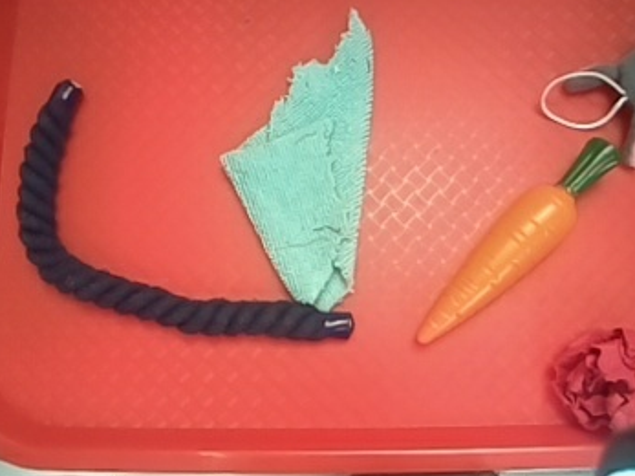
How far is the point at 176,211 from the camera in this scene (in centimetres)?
30.2

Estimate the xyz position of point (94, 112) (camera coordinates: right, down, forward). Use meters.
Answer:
(-0.112, -0.063, 0.313)

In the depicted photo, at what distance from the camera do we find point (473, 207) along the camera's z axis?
28.9cm

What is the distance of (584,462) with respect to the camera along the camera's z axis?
251mm

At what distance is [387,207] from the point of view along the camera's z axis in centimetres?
29.2

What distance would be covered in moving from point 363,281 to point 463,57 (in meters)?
0.123

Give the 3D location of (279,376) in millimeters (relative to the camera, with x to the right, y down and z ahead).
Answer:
(-19, 65, 285)

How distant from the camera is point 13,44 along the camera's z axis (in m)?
0.322

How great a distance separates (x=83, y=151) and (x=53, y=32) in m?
0.067

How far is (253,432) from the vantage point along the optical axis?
0.913 feet

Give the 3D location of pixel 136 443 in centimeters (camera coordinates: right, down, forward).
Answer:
(-8.3, 9.4, 27.6)

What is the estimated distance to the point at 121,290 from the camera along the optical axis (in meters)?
0.289

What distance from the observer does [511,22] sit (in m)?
0.302

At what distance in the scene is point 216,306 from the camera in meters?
0.282

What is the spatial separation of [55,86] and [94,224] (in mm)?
72

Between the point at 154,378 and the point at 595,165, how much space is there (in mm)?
234
